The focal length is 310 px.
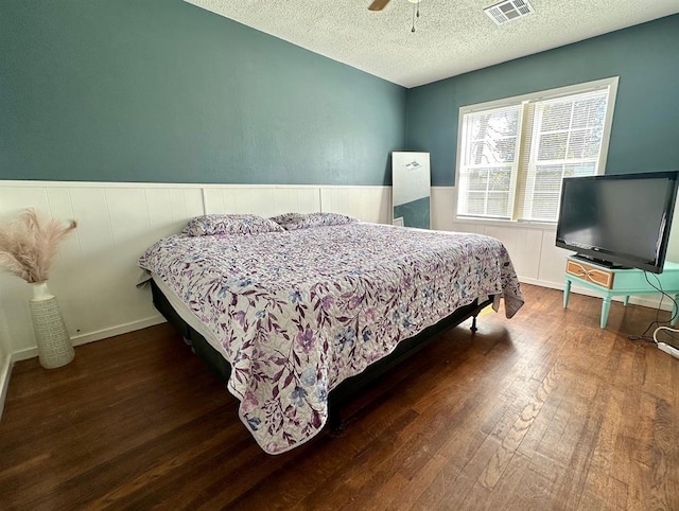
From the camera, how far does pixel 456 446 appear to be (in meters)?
1.34

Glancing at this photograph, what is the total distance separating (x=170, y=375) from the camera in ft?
6.11

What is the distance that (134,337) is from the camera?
2367 mm

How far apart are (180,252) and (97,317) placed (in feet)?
3.46

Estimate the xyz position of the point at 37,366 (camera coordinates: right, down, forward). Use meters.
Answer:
(-1.91, 0.70, 1.95)

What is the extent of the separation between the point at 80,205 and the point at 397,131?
3.83 metres

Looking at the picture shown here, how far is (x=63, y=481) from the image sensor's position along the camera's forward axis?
1179mm

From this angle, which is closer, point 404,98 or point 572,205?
point 572,205

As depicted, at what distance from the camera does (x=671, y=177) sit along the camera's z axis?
1.98m

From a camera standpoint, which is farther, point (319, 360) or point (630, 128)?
point (630, 128)

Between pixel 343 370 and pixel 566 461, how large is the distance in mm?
980

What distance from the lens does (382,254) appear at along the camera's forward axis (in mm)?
1800

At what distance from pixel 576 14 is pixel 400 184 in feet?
7.69

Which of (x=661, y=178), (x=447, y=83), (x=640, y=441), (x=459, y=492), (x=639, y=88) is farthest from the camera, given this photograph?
(x=447, y=83)

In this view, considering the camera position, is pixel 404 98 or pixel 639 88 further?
pixel 404 98

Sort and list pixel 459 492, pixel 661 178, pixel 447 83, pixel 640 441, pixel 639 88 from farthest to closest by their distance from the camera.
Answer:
1. pixel 447 83
2. pixel 639 88
3. pixel 661 178
4. pixel 640 441
5. pixel 459 492

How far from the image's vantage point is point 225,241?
7.22ft

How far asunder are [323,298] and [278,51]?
2.89 metres

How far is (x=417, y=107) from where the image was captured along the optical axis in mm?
4434

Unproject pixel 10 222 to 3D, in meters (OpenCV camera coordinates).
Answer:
(-2.04, -0.21, 1.91)

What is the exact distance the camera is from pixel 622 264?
91.2 inches

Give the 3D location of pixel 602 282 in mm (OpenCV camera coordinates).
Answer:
(2047, 211, 2400)

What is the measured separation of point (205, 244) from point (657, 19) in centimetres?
416
